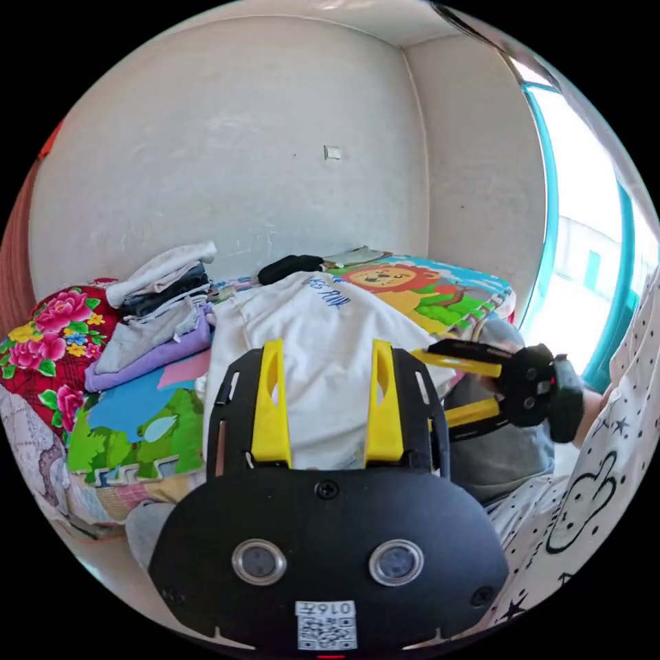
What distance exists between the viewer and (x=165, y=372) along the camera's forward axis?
0.41 meters

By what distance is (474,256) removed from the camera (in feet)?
5.47

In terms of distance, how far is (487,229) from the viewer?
4.617 feet

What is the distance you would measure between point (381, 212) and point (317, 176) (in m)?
0.72

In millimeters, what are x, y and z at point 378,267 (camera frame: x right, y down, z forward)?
(257, -407, 1071)

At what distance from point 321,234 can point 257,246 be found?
50.8cm

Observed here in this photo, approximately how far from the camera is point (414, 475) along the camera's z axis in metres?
0.05

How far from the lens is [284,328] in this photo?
16.87 inches

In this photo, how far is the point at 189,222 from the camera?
2.960 ft

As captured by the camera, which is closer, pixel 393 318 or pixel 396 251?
pixel 393 318

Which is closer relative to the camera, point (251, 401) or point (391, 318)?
point (251, 401)

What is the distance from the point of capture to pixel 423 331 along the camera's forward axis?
41.7cm

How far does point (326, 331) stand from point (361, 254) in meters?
1.19

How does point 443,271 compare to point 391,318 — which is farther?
point 443,271

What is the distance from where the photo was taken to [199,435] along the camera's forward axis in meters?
0.26

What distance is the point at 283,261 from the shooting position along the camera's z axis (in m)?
1.20

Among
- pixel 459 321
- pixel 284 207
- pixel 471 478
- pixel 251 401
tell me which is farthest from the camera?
pixel 284 207

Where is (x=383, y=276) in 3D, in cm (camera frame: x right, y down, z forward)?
(24.0, -29.5, 89.6)

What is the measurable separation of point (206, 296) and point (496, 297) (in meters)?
1.21

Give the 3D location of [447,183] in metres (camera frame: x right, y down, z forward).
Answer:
(1.224, -1.665, 1.485)

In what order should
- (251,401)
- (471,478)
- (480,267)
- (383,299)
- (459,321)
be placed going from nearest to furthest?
(251,401) < (471,478) < (459,321) < (383,299) < (480,267)

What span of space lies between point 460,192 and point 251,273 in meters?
2.20

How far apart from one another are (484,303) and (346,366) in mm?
568
